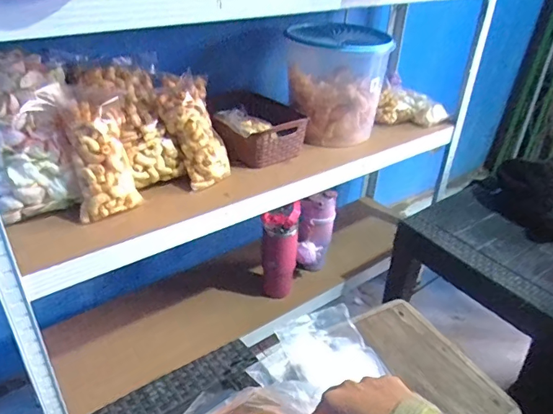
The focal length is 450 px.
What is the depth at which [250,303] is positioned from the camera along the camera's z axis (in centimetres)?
126.4

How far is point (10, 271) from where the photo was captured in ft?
2.204

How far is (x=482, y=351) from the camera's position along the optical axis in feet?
4.461

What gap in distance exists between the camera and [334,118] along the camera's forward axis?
3.569ft

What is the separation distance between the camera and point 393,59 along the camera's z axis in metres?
1.453

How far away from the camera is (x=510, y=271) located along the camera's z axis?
3.265ft

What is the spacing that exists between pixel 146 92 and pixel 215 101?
0.290m

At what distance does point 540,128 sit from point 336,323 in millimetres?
1782

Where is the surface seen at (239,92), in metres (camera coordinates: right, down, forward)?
(-0.095, -0.294, 1.165)

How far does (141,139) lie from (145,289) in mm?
483

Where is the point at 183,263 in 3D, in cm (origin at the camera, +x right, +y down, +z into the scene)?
(-25.3, 15.4, 122.9)

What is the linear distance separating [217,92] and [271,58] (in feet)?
0.528

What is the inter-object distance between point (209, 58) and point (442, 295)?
3.323ft

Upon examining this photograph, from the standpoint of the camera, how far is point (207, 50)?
1087mm

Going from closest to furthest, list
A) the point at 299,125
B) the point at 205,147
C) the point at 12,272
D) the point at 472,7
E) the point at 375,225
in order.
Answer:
1. the point at 12,272
2. the point at 205,147
3. the point at 299,125
4. the point at 472,7
5. the point at 375,225

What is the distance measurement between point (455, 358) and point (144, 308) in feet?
2.541

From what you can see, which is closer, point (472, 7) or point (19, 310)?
point (19, 310)

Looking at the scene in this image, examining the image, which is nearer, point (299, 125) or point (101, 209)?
point (101, 209)

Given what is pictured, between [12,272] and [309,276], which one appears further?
[309,276]

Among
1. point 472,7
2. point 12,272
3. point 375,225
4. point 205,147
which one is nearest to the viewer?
point 12,272

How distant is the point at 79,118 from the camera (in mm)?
768

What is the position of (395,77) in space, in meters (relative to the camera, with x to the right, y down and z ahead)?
(0.373, -0.406, 1.417)

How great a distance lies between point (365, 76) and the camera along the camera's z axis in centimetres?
115.3
